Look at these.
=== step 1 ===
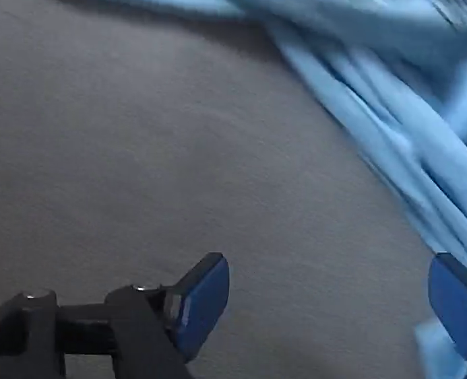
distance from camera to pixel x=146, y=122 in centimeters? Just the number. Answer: 18.7
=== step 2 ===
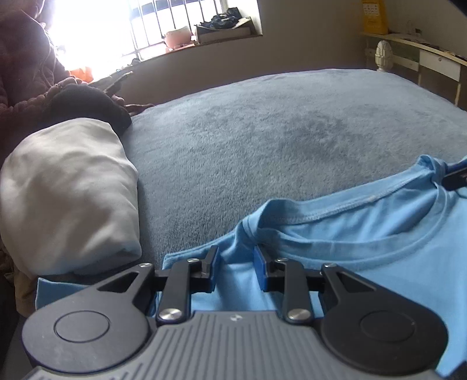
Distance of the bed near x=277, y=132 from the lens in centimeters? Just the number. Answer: 28.8
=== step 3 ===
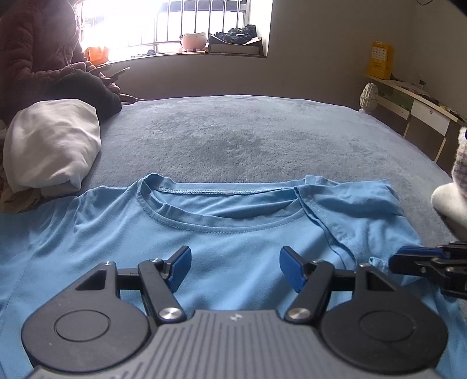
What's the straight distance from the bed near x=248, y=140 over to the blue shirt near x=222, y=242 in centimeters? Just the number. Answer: 23.6
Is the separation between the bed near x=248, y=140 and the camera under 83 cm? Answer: Yes
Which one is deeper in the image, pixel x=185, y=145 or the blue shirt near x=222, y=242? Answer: pixel x=185, y=145
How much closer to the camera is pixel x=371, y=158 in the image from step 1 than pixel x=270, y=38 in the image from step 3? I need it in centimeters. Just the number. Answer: 92.8
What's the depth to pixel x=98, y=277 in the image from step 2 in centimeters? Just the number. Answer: 15.2
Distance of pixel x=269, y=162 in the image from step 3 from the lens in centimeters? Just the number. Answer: 32.8
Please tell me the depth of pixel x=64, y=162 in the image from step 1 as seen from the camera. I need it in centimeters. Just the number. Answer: 17.8
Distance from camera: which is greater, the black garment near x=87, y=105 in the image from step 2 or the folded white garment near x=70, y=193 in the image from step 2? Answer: black garment
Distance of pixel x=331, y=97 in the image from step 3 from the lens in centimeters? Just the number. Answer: 133.4
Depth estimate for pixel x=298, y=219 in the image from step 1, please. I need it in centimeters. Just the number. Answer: 19.0
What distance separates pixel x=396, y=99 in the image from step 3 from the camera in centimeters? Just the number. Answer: 101.1
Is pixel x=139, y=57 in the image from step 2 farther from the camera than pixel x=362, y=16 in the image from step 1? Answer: Yes
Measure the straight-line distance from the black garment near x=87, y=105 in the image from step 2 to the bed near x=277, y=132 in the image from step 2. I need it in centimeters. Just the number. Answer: 34.1
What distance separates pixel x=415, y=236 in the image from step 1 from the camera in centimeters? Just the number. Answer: 19.8
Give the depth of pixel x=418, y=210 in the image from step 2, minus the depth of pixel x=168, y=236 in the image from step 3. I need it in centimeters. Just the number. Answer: -6.3
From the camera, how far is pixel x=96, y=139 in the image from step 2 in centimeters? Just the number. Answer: 23.0
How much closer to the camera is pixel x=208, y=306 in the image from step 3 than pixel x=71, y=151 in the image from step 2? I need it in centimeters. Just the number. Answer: 2.9
